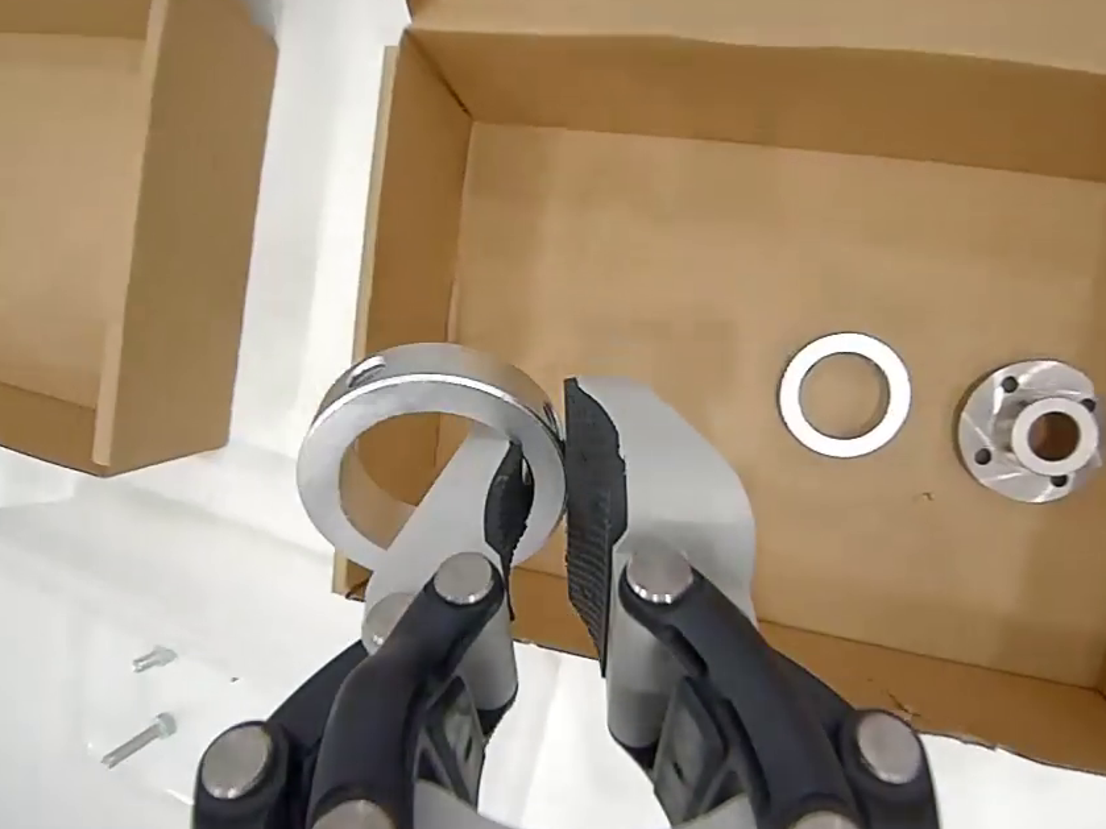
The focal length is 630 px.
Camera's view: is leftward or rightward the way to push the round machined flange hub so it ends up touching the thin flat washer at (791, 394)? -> Leftward.
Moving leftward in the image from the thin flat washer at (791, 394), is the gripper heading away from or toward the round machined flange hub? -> Away from.
